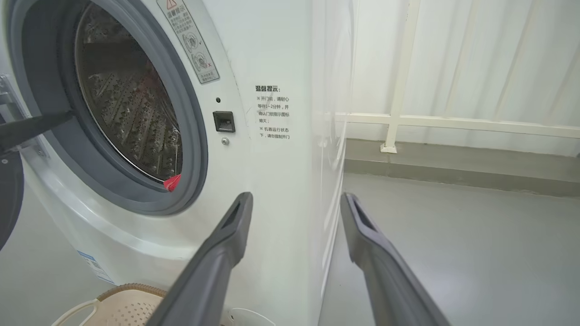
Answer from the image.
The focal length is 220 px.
distance from camera to the point at column 128, row 241 in centimeters?
=> About 40.1 cm from the camera.
What is the depth value of the point at column 289, row 232 in centimeters?
=> It's roughly 24.8 cm from the lens.
Is the point at column 437, row 202 or the point at column 83, row 139 the nearer one?
=> The point at column 83, row 139.
Quick sanity check: the point at column 237, row 232 more than 20 cm out from the camera? Reply YES or NO.
=> NO
